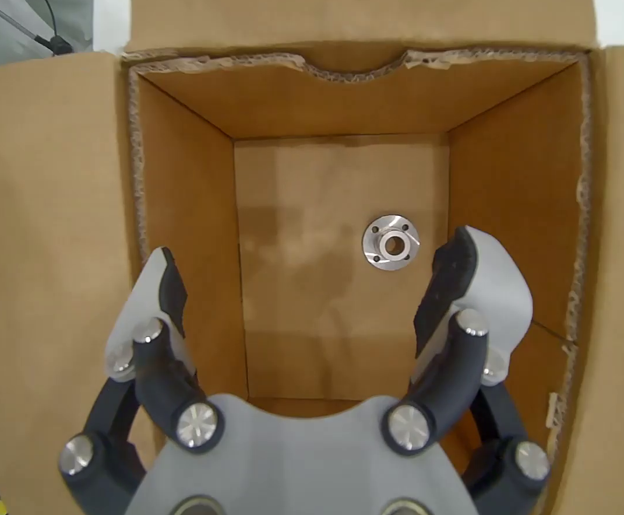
Checking: how far is the surface at [566, 416] from the surface at [143, 363]?
A: 23.9 in
B: 11.6 in
C: 16.7 in
D: 8.1 in
=> D: 8.1 in
Who's farther from the camera here, the surface at [165, 93] or the surface at [143, 363]?
A: the surface at [165, 93]
B: the surface at [143, 363]
=> A: the surface at [165, 93]
Is the surface at [566, 416] in excess of 3 in from the lens?
A: No
B: Yes
=> B: Yes
Checking: how far is the surface at [209, 225] from my camera right now?
A: 69.1 in
B: 8.7 in
C: 17.4 in
D: 34.7 in
=> B: 8.7 in
I'd like the distance from the camera to the surface at [229, 63].
A: 2.8 in
B: 5.0 in
C: 1.6 in
D: 0.9 in
=> B: 5.0 in
